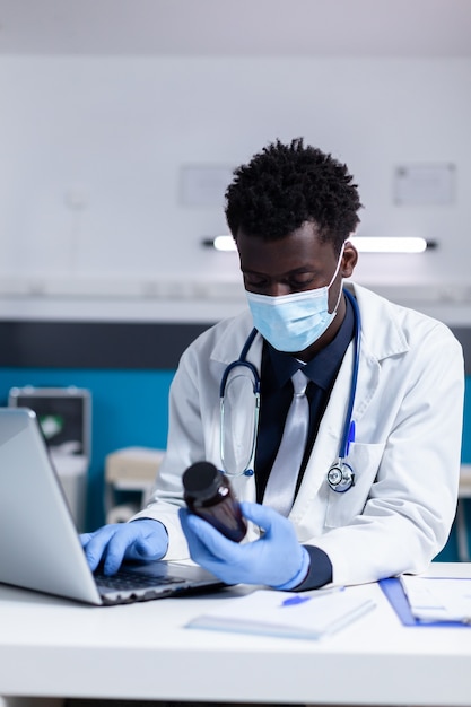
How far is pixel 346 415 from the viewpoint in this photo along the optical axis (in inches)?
56.8

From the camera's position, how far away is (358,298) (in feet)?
5.25

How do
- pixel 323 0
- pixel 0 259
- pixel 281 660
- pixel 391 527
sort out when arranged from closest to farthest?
pixel 281 660 → pixel 391 527 → pixel 323 0 → pixel 0 259

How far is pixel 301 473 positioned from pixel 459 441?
0.87 feet

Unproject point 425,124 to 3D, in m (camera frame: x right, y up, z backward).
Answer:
(0.89, 1.07, -4.05)

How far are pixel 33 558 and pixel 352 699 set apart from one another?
389 millimetres

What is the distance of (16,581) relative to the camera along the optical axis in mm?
1019

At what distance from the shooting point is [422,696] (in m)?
0.74

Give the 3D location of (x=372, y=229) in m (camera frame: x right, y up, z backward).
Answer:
(0.63, 0.57, -4.00)

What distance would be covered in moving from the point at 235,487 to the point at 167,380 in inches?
98.2

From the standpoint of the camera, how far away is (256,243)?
1.40 m

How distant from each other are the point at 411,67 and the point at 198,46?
1.01 meters

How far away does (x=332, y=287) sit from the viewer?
151 centimetres

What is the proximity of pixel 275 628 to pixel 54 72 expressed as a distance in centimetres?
388

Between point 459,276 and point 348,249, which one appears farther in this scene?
point 459,276

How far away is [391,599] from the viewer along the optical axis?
1012 millimetres

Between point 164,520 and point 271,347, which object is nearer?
point 164,520

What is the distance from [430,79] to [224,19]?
104 centimetres

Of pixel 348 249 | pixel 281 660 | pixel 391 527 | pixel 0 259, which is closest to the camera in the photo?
pixel 281 660

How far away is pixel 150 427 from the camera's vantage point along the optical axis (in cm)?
397

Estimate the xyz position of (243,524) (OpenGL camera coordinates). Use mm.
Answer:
(9, -187, -949)

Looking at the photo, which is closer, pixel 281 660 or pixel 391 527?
pixel 281 660

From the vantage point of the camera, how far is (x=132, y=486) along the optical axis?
356 centimetres
